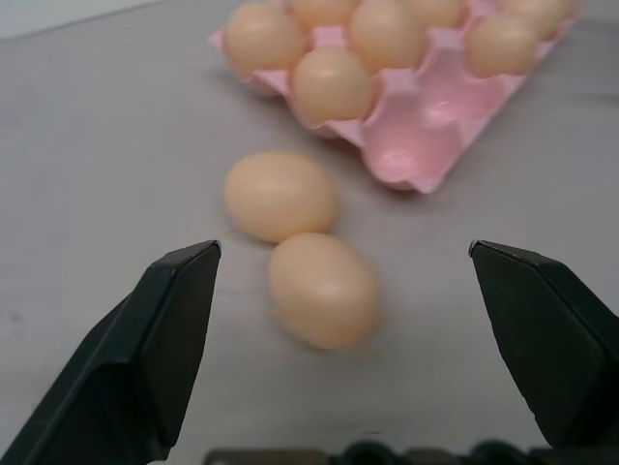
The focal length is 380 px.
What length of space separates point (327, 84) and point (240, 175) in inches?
2.34

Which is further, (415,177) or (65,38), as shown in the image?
(65,38)

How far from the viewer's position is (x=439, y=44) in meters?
0.200

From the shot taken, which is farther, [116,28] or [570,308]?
[116,28]

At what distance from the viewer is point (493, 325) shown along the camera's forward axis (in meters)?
0.094

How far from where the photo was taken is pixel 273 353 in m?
0.136

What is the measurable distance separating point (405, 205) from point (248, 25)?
113 mm

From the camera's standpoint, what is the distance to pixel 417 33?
195 millimetres

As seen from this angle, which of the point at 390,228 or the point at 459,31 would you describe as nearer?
the point at 390,228

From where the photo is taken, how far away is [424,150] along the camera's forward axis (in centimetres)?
18.1

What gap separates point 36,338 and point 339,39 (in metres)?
0.184

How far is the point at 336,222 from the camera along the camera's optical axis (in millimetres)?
171

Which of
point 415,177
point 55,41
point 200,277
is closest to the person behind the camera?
point 200,277

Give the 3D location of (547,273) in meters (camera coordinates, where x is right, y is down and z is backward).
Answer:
(0.047, 0.008, -0.075)

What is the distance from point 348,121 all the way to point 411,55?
5.6cm

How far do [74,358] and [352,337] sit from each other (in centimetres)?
8.9

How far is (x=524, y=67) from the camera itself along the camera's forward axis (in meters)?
0.200

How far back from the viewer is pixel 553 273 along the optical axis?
0.075 m

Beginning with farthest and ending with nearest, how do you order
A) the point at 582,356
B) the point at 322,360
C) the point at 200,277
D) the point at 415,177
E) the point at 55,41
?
the point at 55,41
the point at 415,177
the point at 322,360
the point at 200,277
the point at 582,356

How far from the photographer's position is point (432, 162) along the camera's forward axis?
0.176 metres

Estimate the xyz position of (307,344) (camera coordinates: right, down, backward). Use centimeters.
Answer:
(-0.1, 4.0, -14.0)

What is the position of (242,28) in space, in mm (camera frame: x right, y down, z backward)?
(-32, -96, -178)

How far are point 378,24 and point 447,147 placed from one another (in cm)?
6.9
